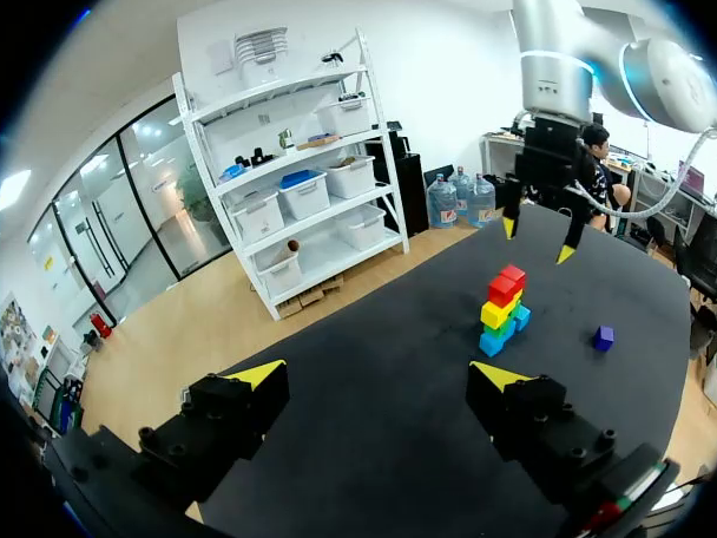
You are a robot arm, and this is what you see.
distance from camera to the point at column 171, row 234? A rough figure will do.
2.3 m
Depth reading at the point at column 557, row 332? A rough figure will do.
0.3 m
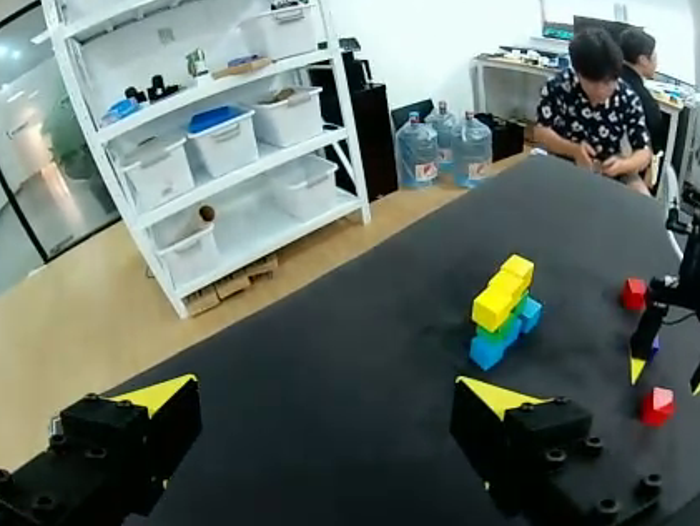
distance from camera to the point at column 90, row 267? A rough figure will do.
2.1 m
Depth reading at the point at column 168, row 34? A rough figure will do.
1.3 m
